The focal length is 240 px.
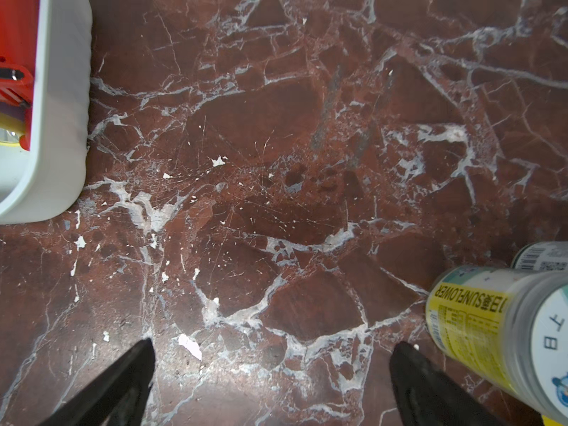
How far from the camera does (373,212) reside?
23.6cm

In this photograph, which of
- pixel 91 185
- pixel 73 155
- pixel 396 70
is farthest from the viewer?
pixel 396 70

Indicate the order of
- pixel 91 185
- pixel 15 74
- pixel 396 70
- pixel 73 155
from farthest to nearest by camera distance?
pixel 396 70
pixel 91 185
pixel 73 155
pixel 15 74

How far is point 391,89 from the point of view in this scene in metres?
0.25

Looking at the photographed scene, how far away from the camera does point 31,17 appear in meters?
0.16

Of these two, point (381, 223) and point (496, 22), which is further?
point (496, 22)

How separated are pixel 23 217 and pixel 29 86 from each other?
0.299 ft

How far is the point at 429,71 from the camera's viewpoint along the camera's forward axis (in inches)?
10.20

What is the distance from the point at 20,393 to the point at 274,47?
37.5cm

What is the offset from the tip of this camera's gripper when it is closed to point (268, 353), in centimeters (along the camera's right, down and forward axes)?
(-0.9, 6.5, 11.8)

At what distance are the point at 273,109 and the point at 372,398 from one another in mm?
266

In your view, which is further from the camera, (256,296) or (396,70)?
(396,70)

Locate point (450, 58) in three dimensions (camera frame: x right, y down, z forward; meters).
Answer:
(0.174, -0.151, 0.263)

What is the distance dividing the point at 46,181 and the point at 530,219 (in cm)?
42.3

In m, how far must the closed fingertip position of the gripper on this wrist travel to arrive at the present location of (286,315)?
0.13

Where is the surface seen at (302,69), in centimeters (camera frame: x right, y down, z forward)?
(1.8, -13.7, 24.7)

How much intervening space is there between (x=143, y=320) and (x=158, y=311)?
15 mm

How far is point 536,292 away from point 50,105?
342 millimetres

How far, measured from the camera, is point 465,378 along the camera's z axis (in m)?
0.23

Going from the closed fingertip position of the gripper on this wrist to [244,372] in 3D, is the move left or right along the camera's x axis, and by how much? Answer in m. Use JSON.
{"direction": "left", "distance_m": 0.031}

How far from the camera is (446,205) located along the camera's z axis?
0.801 feet

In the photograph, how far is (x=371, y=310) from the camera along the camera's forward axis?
0.739 ft

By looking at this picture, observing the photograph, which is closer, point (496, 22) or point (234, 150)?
point (234, 150)

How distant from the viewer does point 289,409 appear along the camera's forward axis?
8.22 inches

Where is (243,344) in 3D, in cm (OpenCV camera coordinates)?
(-3.7, 10.9, 21.2)

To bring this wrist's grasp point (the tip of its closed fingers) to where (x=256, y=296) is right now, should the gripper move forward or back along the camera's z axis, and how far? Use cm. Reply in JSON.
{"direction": "forward", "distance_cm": 12.3}

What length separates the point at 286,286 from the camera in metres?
0.22
